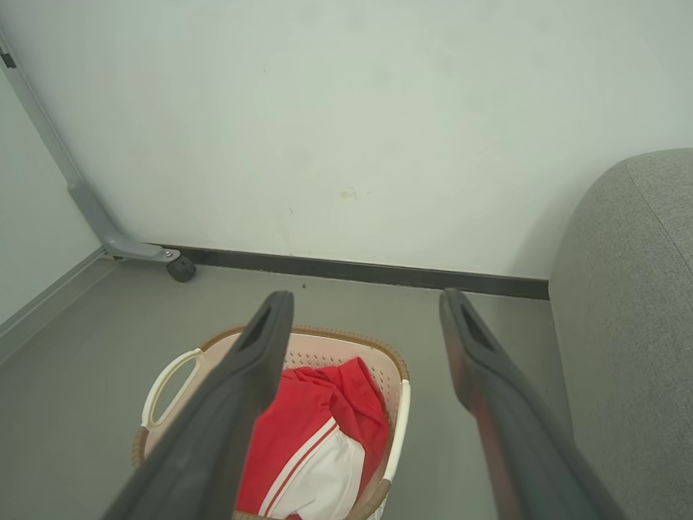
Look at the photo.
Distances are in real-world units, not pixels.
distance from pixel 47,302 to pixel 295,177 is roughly 609 millimeters
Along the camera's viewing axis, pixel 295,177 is 703 millimeters out.
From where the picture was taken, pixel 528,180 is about 557 millimeters away.
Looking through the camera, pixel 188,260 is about 875 millimeters away.
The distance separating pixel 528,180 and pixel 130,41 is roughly 689 millimeters.
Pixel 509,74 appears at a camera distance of 487 millimeters.
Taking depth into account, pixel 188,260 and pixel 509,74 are 741 millimeters apart.
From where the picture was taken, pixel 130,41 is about 648 millimeters away.
